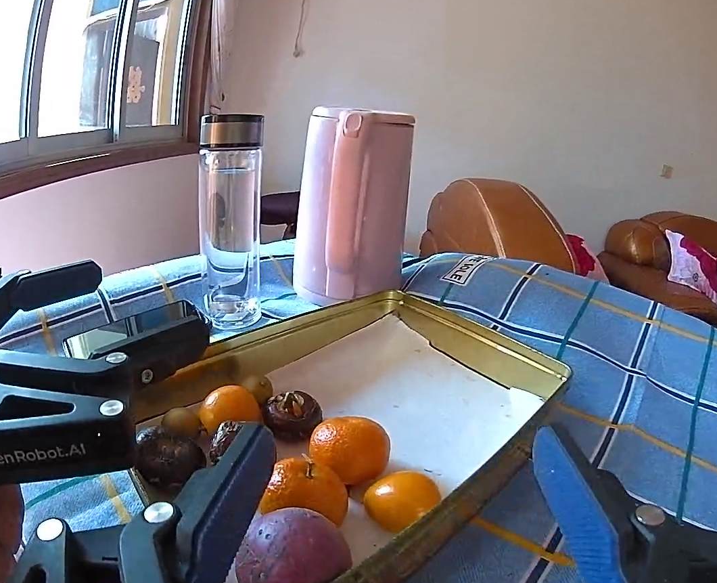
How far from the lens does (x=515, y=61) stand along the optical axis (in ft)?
6.96

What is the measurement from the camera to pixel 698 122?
2.02m

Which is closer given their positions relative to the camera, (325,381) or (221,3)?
(325,381)

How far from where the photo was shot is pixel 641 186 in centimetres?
226.7

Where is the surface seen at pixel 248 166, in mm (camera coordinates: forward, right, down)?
(386, -109, -123)

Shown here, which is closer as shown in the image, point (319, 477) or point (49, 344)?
point (319, 477)

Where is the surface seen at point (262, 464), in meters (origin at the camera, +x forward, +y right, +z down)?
(0.107, -0.028, 0.048)

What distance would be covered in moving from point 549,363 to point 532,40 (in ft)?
8.36

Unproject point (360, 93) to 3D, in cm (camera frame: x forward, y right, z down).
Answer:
(230.8, -0.9, -119.6)

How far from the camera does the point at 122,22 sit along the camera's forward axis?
127.0cm

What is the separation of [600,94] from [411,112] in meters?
1.24

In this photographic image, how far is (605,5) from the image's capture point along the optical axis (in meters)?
1.87

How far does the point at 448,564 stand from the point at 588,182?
2716 mm

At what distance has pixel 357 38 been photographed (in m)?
2.18

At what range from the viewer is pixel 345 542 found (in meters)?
0.15

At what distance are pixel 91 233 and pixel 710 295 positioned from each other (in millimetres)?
2977

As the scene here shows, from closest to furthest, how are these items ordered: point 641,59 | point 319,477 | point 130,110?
1. point 319,477
2. point 130,110
3. point 641,59

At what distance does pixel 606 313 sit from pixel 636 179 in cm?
255.6

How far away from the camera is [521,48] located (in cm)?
208.5

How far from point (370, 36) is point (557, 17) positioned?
1.18 meters

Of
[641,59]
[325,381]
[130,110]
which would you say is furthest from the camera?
[641,59]

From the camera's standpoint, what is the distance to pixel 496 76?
7.133ft

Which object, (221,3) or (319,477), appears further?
(221,3)
